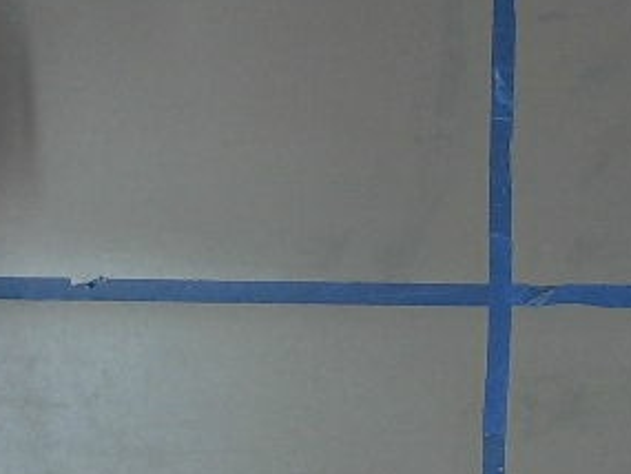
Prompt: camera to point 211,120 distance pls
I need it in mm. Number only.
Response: 458

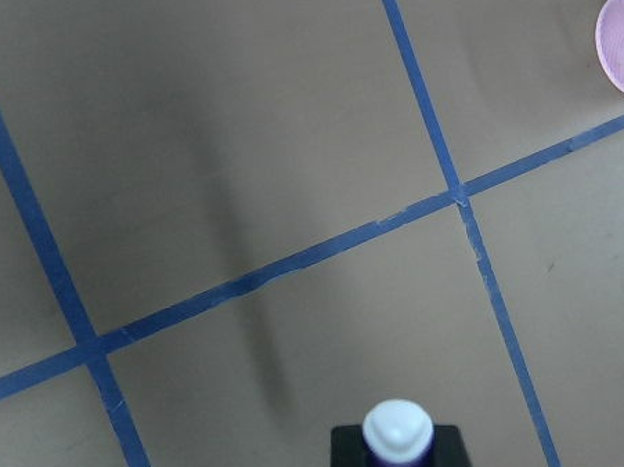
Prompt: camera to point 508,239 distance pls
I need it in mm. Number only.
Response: 436

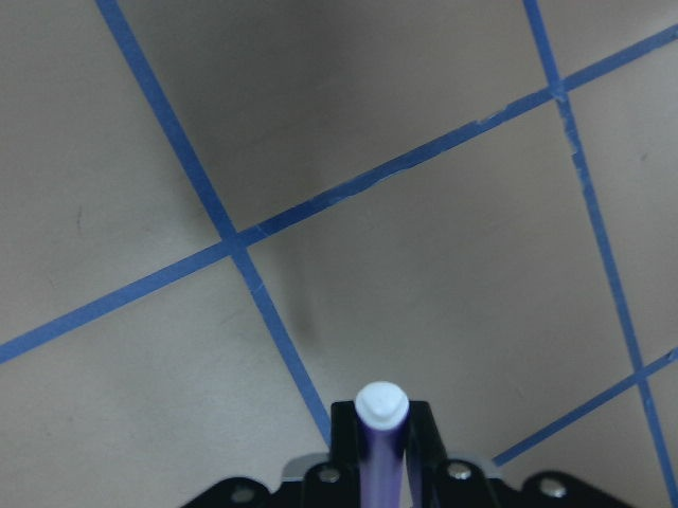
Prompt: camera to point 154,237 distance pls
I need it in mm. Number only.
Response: 293

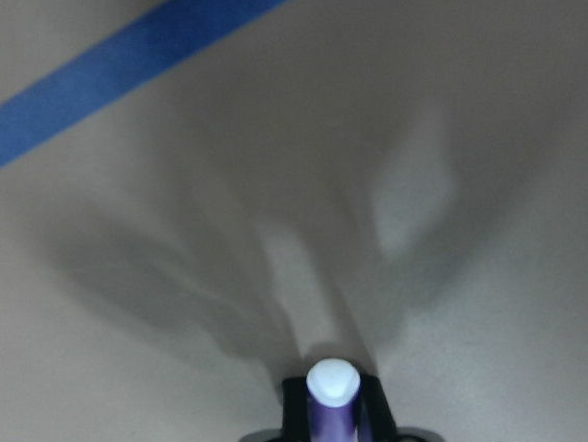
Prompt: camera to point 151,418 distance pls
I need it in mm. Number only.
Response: 190

